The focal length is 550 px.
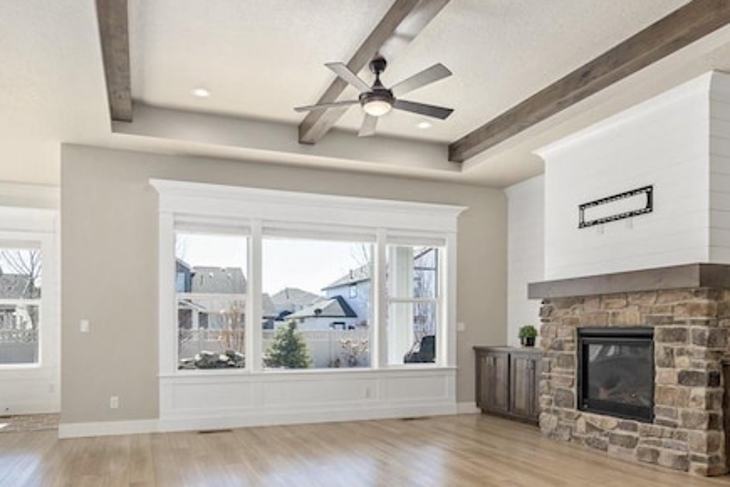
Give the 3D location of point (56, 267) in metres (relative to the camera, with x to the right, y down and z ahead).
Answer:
(-4.11, 0.33, 7.06)

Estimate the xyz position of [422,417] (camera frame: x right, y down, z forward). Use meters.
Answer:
(0.67, 2.09, 6.55)

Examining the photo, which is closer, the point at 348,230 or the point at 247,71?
the point at 247,71

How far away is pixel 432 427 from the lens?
5.94 metres

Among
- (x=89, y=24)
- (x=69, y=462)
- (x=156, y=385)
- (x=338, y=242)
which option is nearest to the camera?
(x=89, y=24)

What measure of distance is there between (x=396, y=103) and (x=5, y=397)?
6165 mm

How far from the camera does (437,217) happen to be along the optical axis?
23.1ft

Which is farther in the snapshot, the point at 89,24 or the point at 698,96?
the point at 698,96

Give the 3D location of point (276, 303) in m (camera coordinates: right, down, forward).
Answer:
(-1.03, 0.69, 6.26)

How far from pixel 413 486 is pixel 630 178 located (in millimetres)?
3226

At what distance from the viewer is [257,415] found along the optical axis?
5.87 meters

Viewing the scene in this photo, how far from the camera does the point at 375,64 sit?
412 centimetres

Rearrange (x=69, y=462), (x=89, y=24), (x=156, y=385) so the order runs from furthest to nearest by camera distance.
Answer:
(x=156, y=385) > (x=69, y=462) > (x=89, y=24)

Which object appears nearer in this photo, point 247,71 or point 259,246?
point 247,71

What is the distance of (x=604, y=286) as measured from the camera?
5040mm

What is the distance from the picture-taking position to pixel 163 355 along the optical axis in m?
5.60

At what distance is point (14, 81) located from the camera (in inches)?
163

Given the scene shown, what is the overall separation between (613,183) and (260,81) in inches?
129

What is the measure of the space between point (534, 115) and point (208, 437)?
4.42 meters

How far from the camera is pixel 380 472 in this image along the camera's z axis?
408 centimetres

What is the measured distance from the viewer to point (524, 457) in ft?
15.3

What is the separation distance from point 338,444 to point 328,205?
2.75 meters

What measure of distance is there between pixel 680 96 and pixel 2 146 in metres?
6.26
